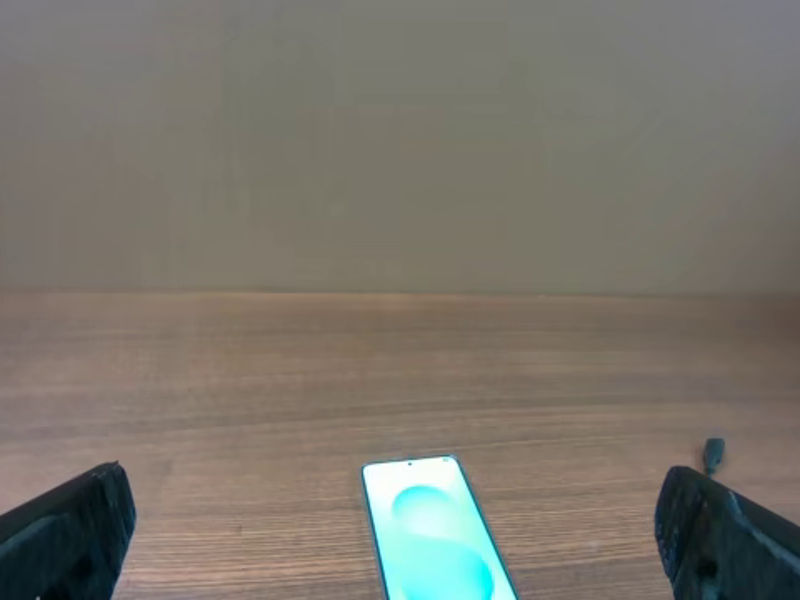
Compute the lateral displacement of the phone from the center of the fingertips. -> 2.2 centimeters right
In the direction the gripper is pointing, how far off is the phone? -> 13.8 centimeters
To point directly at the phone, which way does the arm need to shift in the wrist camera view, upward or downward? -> Down
